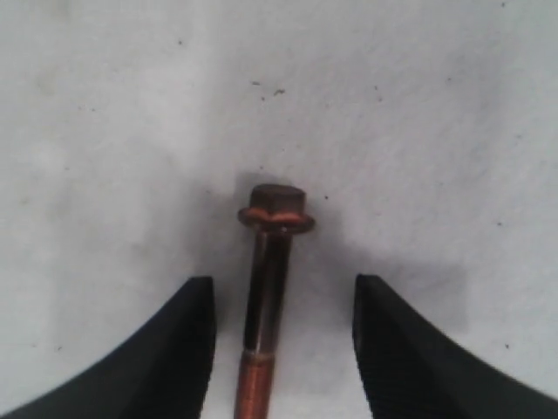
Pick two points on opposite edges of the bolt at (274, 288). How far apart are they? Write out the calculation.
Physical span ≈ 5.7 cm
Edges: (272, 383), (277, 184)
Apparent span = √((277 − 272)² + (383 − 184)²) = 199 px
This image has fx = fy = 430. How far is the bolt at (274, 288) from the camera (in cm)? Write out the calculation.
Distance from the camera = focal length × physical span / apparent span = 430 × 5.7 / 199 = 12.3 cm
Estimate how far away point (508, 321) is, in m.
0.131
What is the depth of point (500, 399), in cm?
6.4
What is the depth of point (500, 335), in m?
0.131
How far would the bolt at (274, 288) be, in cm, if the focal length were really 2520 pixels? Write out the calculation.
Distance from the camera = focal length × physical span / apparent span = 2520 × 5.7 / 199 = 72.2 cm
